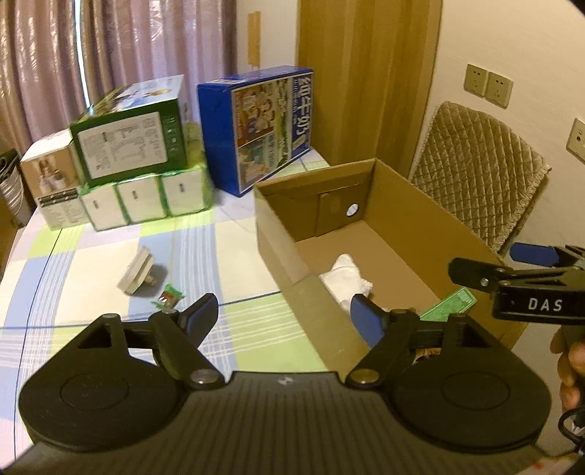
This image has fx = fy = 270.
Estimate, in the real 3D scene, the distance from the blue milk carton box at pixel 263,128 to the green packet at pixel 451,303.
=> 45.0 cm
Could you check which is nearer to the camera, the blue milk carton box at pixel 263,128 or the crumpled white cloth at pixel 347,277?
=> The crumpled white cloth
Does pixel 221,63 appear closer to the camera than the quilted chair at pixel 482,171 in this picture?
=> No
Give an estimate of the distance between the white plug adapter at pixel 136,270 and the green box at pixel 128,143.
=> 21.5 cm
Depth reading at the green packet at pixel 451,303?
=> 29.2 cm
What depth does the camera see the small green-wrapped sweet at pixel 168,296 at?
=> 35.1 cm
